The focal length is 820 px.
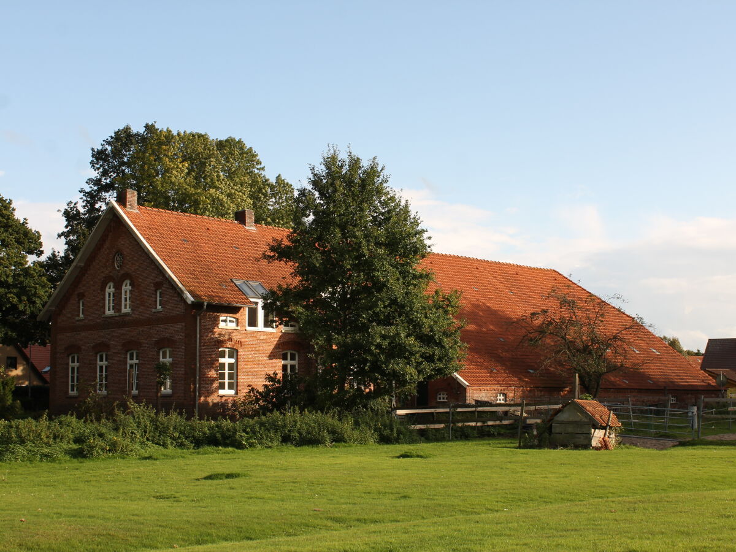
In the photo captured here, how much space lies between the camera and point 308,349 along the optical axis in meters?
33.4

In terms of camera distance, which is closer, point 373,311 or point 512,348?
point 373,311

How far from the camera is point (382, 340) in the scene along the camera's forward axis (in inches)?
1026

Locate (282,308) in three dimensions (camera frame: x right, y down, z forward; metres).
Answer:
(-2.86, 1.10, 27.53)

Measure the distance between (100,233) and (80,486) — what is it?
20.9 meters

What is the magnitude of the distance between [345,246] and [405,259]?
7.21ft

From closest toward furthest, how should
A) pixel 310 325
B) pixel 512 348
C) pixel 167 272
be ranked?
pixel 310 325 → pixel 167 272 → pixel 512 348

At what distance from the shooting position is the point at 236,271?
109 feet

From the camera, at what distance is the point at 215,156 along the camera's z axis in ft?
157

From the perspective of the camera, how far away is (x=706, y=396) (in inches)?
1555

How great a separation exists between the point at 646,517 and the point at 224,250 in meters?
25.9

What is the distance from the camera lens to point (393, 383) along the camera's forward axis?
1076 inches

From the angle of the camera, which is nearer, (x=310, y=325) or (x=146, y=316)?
(x=310, y=325)

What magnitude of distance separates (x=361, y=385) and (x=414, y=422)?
2239mm

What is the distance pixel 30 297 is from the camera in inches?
1602

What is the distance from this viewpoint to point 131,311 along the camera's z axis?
108 feet

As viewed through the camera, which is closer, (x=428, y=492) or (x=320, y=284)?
(x=428, y=492)

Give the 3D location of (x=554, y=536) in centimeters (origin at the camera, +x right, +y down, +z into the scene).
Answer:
(207, 290, 917)

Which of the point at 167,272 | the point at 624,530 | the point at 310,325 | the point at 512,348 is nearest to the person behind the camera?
the point at 624,530

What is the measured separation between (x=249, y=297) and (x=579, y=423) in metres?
14.1

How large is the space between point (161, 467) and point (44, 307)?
2280 centimetres

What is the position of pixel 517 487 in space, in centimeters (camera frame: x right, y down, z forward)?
(259, 366, 1427)

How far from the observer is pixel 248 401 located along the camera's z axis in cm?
2897
